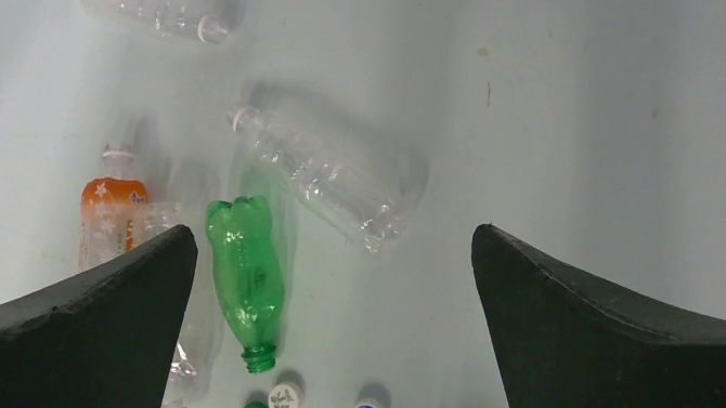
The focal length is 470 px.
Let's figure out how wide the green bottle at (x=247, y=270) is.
about 6.0 cm
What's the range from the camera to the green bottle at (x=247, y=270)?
about 41.4 cm
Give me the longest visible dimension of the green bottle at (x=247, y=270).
about 15.5 cm
